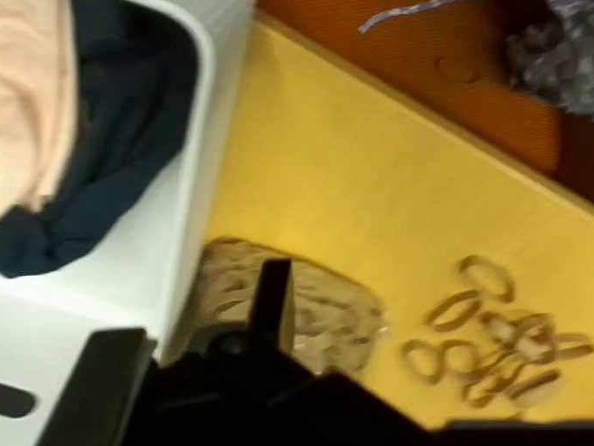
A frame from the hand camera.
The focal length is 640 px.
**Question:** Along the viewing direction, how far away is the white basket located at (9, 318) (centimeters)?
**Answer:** Depth: 61.3 cm.

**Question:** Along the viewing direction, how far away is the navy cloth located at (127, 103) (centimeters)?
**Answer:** Depth: 42.8 cm.

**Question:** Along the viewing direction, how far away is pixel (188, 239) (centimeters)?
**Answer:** Depth: 41.4 cm.

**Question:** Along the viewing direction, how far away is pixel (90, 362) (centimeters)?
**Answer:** Depth: 11.0 cm.

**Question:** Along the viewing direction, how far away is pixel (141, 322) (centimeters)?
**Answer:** Depth: 62.0 cm.

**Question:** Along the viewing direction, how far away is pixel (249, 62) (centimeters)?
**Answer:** Depth: 47.8 cm.

